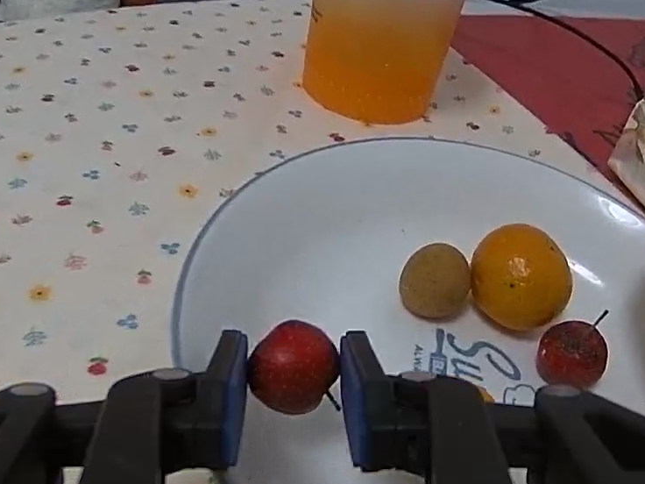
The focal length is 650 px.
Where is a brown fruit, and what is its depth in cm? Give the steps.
Pixel: (434, 280)
Endpoints: (435, 243), (435, 321)
Size in the image = 321 - 243 = 78 px
Actual size ~ 2.8 cm
Distance from the camera = focal length * actual size / size in the image = 650 * 2.8 / 78 = 23.3 cm
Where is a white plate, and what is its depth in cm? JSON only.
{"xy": [304, 210], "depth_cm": 23.3}
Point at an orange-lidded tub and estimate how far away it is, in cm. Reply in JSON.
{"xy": [386, 9], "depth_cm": 31.0}
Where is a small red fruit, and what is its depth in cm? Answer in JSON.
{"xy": [293, 366], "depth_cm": 13.5}
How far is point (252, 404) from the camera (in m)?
0.172
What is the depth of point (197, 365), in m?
0.162
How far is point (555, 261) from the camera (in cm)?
21.7
